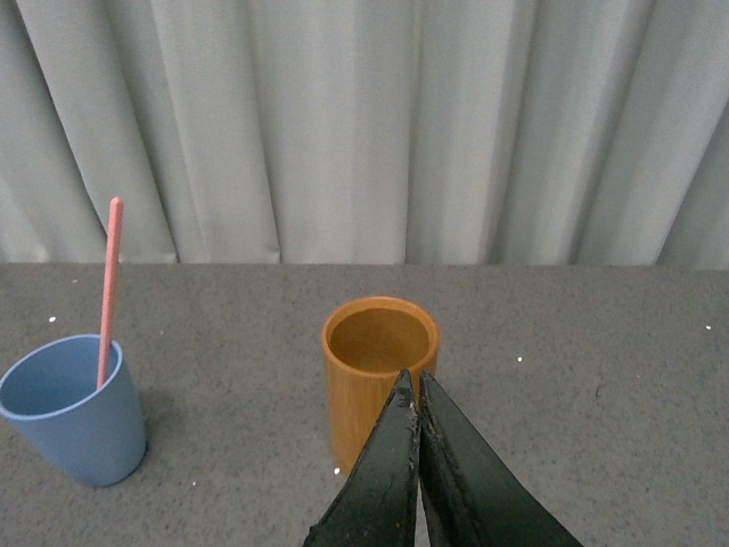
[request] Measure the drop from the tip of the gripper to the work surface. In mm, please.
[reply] 263 mm
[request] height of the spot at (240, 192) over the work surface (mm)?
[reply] 107 mm
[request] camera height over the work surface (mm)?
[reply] 339 mm
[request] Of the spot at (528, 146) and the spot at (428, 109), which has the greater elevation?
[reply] The spot at (428, 109)
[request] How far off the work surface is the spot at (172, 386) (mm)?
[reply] 0 mm
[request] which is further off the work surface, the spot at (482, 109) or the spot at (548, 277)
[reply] The spot at (482, 109)
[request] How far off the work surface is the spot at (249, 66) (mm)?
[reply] 247 mm
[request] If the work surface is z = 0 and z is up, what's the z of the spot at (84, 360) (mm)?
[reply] 88 mm
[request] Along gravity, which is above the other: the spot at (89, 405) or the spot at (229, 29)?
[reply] The spot at (229, 29)
